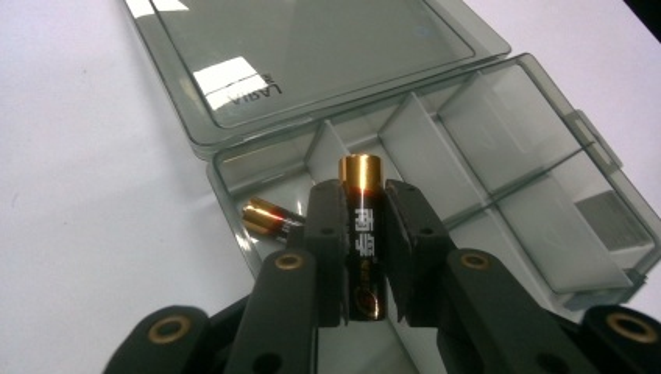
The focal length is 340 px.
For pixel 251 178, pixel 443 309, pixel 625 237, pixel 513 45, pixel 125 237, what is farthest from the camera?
pixel 513 45

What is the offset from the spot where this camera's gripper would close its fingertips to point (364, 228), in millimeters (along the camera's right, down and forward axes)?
(0, 4, -19)

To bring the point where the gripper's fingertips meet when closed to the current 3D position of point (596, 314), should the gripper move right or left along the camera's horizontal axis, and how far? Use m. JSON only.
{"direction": "right", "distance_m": 0.036}

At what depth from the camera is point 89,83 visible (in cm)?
15.9

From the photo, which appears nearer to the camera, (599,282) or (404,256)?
(404,256)

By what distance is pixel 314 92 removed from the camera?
194mm

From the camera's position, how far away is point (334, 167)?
149 millimetres

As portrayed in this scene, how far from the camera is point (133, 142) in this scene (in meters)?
0.155

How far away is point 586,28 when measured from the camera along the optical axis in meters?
0.312

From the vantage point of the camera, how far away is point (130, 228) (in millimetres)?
142

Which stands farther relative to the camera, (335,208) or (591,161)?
(591,161)

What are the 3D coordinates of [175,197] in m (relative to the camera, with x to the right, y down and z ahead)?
(-0.070, 0.004, 0.152)

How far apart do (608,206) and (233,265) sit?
20.9 centimetres

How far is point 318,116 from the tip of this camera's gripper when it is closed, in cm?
4.7

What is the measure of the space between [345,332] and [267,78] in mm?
138

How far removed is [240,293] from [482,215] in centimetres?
11.1

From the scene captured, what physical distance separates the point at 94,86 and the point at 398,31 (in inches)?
7.32

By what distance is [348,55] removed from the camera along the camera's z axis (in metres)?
0.213

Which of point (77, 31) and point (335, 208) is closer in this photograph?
point (335, 208)

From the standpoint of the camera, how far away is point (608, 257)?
0.516 feet

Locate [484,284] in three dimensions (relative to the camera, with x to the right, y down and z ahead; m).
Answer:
(0.028, 0.018, 0.062)

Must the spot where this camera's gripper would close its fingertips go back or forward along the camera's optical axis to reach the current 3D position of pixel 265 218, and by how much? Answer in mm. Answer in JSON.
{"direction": "forward", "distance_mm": 32}

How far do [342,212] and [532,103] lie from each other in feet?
0.594

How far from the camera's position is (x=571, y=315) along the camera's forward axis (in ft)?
0.616

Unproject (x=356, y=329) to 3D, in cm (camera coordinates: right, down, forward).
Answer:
(1.2, 6.4, 15.3)

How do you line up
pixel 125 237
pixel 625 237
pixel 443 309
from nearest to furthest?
pixel 443 309
pixel 125 237
pixel 625 237

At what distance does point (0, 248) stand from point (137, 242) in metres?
0.046
